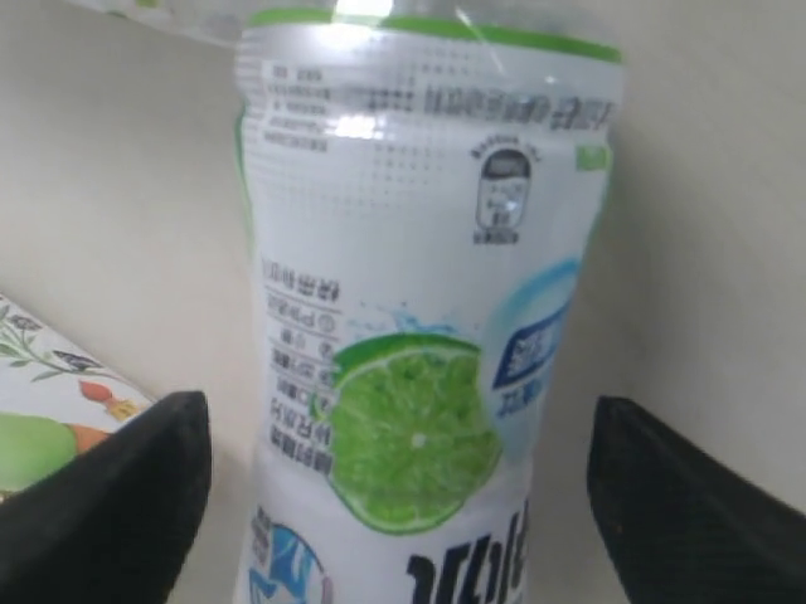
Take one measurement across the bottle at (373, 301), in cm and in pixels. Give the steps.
Real size ≈ 5.4 cm
Endpoints: (259, 301), (569, 302)
Size in the image = √((569 − 259)² + (302 − 301)²) = 310 px
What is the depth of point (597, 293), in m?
0.15
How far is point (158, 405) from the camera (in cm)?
10.7
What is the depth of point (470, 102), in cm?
8.5
